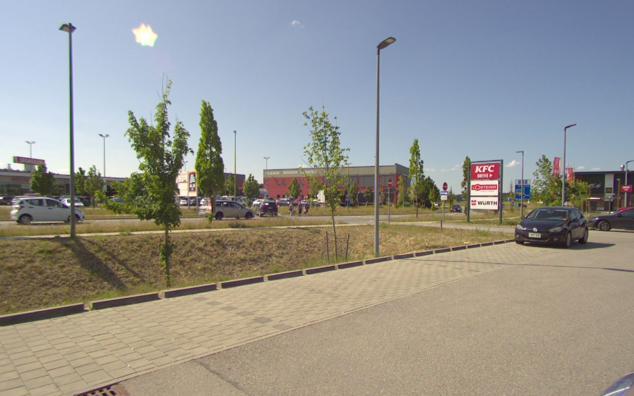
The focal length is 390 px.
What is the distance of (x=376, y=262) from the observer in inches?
414

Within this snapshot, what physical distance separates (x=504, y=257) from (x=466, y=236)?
728cm

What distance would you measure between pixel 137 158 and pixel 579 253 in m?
13.8

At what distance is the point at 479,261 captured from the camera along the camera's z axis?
1089 centimetres

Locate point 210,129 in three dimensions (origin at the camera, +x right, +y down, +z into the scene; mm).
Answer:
(-5934, -3645, 21484)

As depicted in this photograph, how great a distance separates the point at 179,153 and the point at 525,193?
7725 centimetres

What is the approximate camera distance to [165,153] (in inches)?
421

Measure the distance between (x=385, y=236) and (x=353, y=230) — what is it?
2.03 m

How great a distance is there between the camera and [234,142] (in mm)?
53770

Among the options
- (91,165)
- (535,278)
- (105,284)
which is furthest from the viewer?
(91,165)

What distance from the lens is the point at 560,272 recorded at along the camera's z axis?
9.32m

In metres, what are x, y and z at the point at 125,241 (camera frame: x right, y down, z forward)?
(-6.89, 1.50, 13.68)

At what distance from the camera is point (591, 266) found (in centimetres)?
1022

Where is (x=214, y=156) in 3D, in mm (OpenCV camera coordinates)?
(-5878, -2292, 22140)

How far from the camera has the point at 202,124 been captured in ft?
70.6

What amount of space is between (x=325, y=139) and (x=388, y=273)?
8.14 meters

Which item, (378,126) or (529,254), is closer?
(378,126)

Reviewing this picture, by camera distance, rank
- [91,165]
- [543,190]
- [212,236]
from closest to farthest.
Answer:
[212,236], [543,190], [91,165]

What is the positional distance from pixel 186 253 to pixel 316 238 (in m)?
6.65

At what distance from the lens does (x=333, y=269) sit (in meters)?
9.27

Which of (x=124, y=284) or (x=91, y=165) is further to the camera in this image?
(x=91, y=165)

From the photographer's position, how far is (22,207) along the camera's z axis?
66.8ft

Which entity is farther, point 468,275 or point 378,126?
point 378,126
